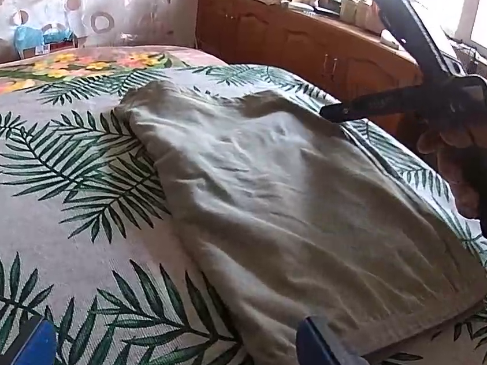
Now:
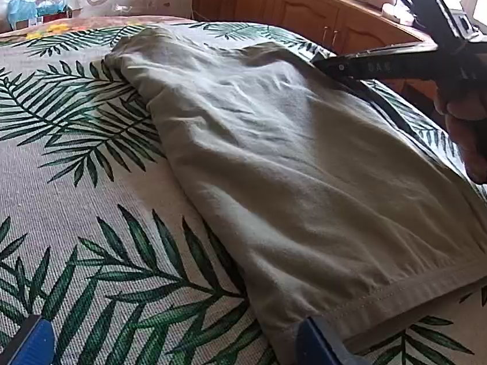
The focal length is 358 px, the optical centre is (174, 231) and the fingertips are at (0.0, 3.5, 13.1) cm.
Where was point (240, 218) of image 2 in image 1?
[233, 272]
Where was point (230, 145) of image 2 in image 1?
[227, 205]
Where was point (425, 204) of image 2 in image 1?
[402, 250]
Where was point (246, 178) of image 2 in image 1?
[240, 237]
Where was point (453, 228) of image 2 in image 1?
[427, 271]
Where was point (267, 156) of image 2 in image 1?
[259, 214]
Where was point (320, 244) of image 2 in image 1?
[300, 293]
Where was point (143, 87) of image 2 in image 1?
[151, 145]
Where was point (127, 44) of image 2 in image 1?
[135, 96]
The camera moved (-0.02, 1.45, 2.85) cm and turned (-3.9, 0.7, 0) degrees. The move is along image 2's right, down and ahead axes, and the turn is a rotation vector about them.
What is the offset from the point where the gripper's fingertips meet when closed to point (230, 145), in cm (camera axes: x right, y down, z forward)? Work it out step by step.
Same point in image 1: (227, 205)
Lens distortion: small
Corrected for the turn = (227, 205) rotated by (3.9, -0.7, 0) degrees = (223, 180)
Parallax in y = 180 - 145 = 35 px
Pixels from centre = 180 - 231 = -51 px
Depth = (focal length * move down - pixels from centre * move ahead) / parallax = (358 * 1.45 - (-51) * 2.85) / 35 = (519.1 - (-145.35)) / 35 = 664.45 / 35 = 19.0 cm
Right of the camera = (x - centre x) * depth / focal length = (230 - 174) * 19.0 / 358 = 3.0 cm
Down from the camera = (y - centre y) * depth / focal length = (145 - 231) * 19.0 / 358 = -4.6 cm
From the fingertips = (right, down, depth) - fingertips = (3.0, -4.6, 19.0) - (0.0, 3.5, 13.1) = (3.0, -8.1, 5.9) cm
Is that point where the fingertips would close? no
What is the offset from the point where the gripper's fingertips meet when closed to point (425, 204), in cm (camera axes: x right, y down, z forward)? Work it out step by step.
Same point in image 1: (402, 250)
Lens distortion: too large to triangulate
Depth by eye ~ 16.7 cm
Right of the camera ~ 14.3 cm
Down from the camera ~ -1.5 cm
From the fingertips = (right, down, depth) - fingertips = (14.3, -1.5, 16.7) - (0.0, 3.5, 13.1) = (14.3, -5.0, 3.6) cm
Is that point where the fingertips would close? no
